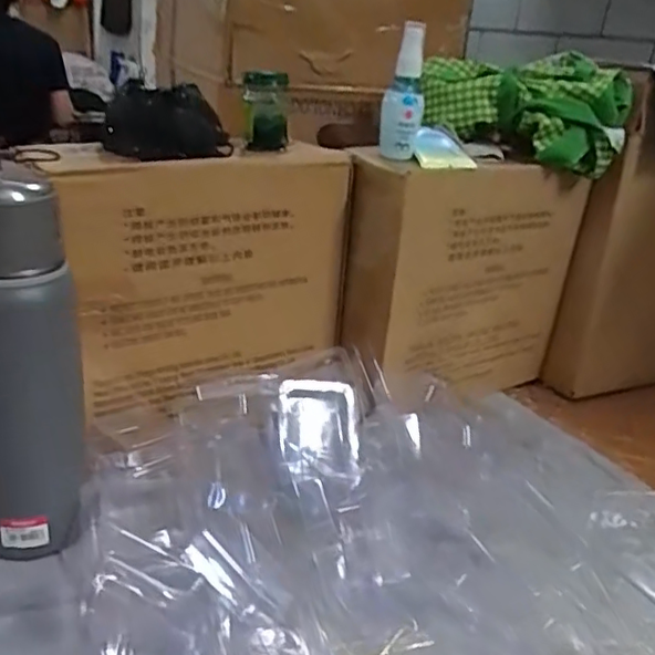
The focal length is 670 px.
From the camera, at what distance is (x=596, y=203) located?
2.451ft

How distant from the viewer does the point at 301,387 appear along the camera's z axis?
2.004 feet

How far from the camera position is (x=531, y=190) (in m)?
0.694

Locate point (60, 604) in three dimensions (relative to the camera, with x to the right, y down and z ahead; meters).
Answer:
(-0.186, 0.193, 0.463)

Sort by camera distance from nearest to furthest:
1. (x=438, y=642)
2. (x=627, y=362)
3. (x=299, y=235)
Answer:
1. (x=438, y=642)
2. (x=299, y=235)
3. (x=627, y=362)

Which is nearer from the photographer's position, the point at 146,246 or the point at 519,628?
the point at 519,628

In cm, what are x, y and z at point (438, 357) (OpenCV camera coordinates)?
(12.0, 3.3, 71.7)

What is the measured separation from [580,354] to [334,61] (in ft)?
1.501

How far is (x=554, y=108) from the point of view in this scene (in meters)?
0.668

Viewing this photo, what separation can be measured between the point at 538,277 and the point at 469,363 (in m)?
0.126

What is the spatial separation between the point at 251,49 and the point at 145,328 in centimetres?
38.3

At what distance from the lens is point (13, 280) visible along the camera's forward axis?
0.413 metres

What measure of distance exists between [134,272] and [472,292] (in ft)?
1.157

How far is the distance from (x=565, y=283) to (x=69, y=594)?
2.019ft

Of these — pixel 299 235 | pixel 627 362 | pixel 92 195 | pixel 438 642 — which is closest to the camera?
pixel 438 642

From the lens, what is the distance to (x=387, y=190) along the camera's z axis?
2.082 ft

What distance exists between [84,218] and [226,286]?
140mm

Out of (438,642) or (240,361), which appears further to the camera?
(240,361)

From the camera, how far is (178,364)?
605 mm

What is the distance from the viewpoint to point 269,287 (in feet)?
2.063

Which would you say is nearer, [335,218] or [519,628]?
[519,628]

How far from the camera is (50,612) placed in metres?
0.456

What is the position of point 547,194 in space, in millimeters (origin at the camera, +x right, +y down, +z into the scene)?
(234, -142, 708)
